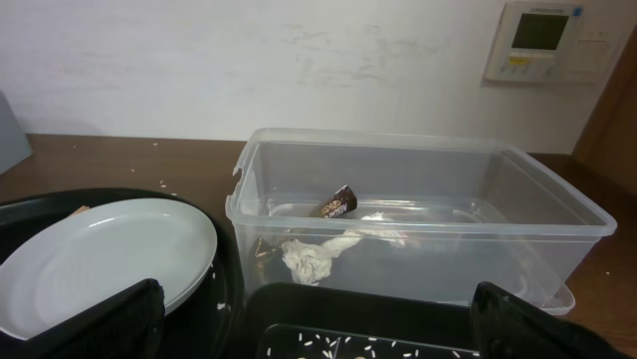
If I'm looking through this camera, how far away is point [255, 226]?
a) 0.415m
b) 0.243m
b
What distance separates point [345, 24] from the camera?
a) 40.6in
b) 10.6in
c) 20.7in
c
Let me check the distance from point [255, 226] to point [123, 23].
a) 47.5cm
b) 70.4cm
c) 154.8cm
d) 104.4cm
a
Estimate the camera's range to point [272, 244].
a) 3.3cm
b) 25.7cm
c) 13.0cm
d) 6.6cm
b
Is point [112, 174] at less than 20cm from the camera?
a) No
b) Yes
a
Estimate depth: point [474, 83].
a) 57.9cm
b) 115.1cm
a
